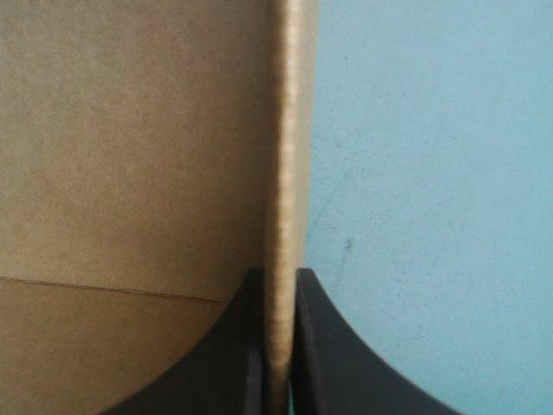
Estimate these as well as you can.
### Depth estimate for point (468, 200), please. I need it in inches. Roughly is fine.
13 inches

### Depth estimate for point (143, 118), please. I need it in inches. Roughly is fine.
6 inches

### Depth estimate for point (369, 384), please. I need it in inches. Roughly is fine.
3 inches

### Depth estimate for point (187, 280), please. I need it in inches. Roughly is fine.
7 inches

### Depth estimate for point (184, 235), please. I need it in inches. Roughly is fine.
6 inches

